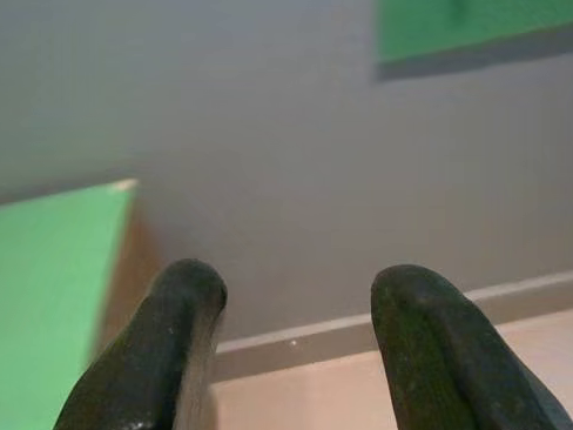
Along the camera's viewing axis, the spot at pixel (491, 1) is 64.1 centimeters out.
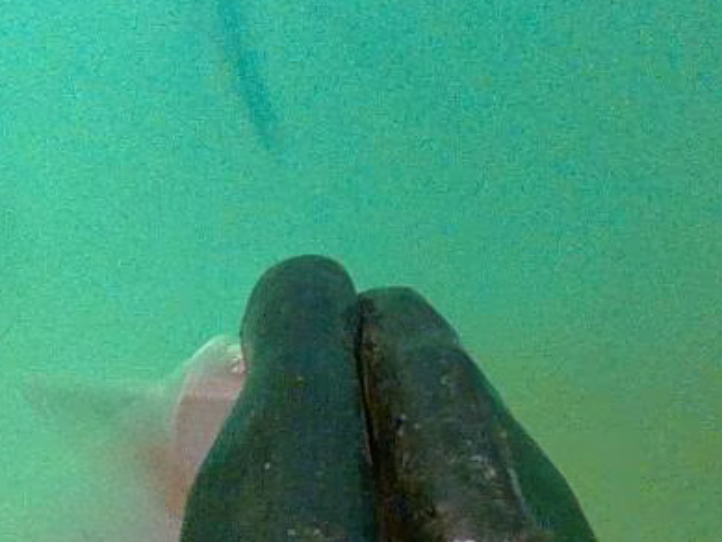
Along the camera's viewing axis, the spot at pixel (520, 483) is 6.2 centimeters out.
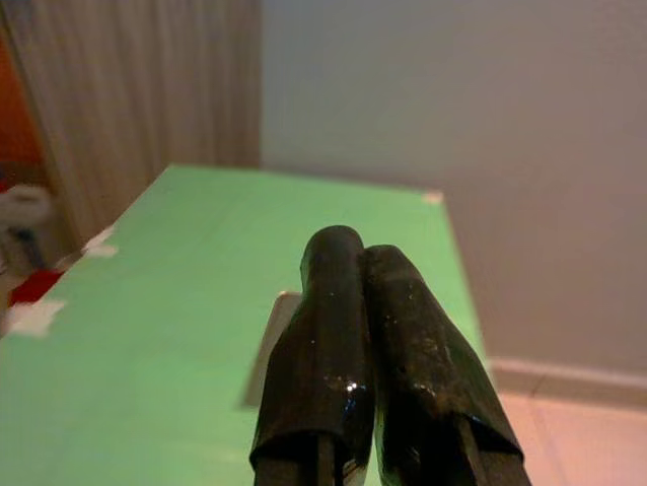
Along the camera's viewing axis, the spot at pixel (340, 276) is 7.3 centimeters out.
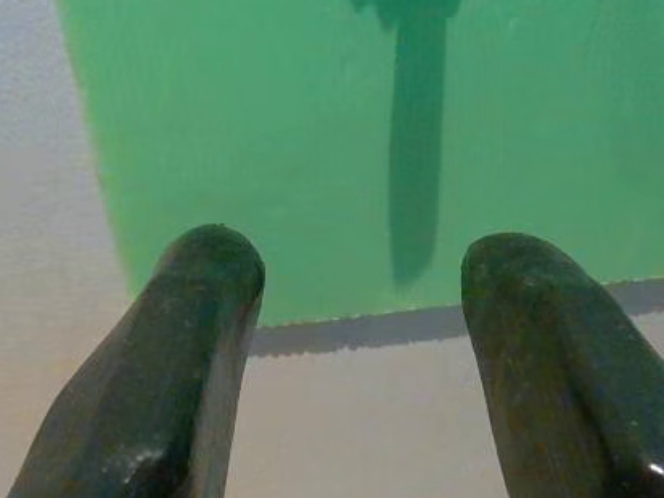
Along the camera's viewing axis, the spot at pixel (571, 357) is 6.9 centimeters out.
